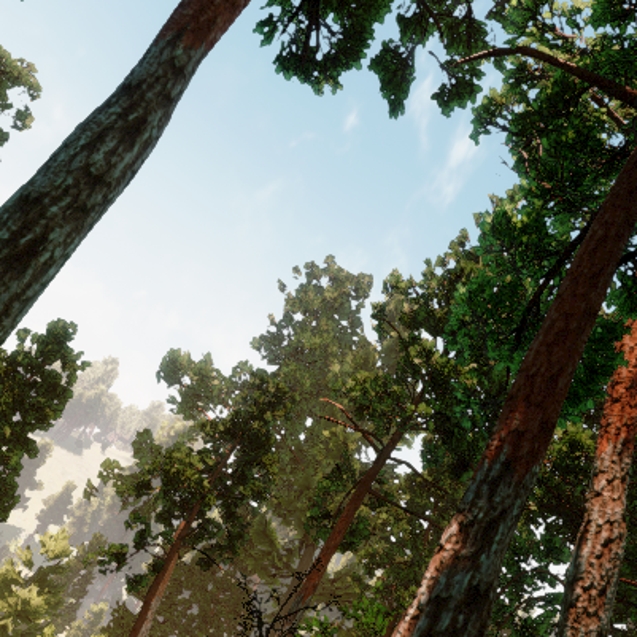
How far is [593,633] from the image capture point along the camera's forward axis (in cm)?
862

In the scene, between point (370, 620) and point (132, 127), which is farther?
point (370, 620)

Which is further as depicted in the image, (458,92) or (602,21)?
(458,92)

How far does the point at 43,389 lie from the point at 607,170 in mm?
33699

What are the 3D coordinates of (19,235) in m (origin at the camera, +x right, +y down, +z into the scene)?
(-3.72, -0.97, 7.04)

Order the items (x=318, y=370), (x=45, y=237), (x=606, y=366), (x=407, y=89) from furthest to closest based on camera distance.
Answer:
(x=318, y=370)
(x=407, y=89)
(x=45, y=237)
(x=606, y=366)

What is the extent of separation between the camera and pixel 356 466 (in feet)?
187

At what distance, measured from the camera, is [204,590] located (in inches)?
2163

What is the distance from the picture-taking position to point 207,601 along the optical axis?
52526 millimetres

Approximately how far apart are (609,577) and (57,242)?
11267 mm

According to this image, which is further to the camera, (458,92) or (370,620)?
(370,620)

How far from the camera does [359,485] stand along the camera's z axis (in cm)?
2606

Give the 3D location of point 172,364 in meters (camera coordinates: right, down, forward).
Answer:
(-15.76, 5.51, 57.82)

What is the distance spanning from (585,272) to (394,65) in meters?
15.2

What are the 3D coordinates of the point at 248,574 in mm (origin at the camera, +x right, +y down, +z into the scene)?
(-7859, 29660, 56406)

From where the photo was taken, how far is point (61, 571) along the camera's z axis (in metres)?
48.6

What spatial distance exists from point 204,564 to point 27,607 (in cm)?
2375

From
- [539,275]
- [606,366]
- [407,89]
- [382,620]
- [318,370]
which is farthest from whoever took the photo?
[318,370]

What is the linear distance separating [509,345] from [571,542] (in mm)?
28885

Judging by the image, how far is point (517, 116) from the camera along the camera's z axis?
10.9m

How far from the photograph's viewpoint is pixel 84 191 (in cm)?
754

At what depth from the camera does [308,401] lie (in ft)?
201

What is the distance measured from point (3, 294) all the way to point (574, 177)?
827 cm
